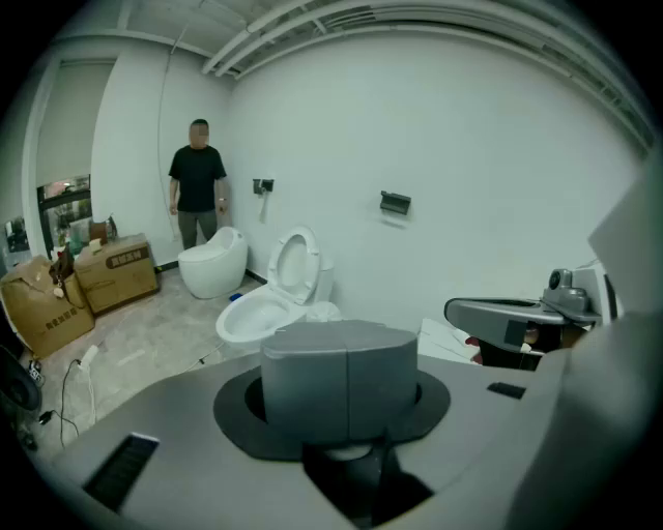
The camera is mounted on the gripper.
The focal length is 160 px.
Operator: Straight-line distance, the surface at (409, 318) to the surface at (227, 242)? A rough figure will do.
Robot: 66 in.
Operator: The surface at (374, 272) is how far from the camera? A rough figure will do.
Robot: 41 in.
Operator: When you look at this photo, can you tell me which of the two, the surface at (421, 174) or the surface at (227, 242), is positioned farther away from the camera that took it?
Robot: The surface at (227, 242).
Operator: What depth does the camera see the surface at (251, 189) at? A rough figure will do.
Robot: 54 in.
Operator: What's the depth of the surface at (257, 165) in this frame? A rough figure will do.
Robot: 50 in.
Operator: The surface at (329, 287) is how far from the camera? A rough figure will do.
Robot: 40 in.
Operator: How far is the surface at (409, 318) from me, looking through this camera? A rough figure will do.
Robot: 39 in.
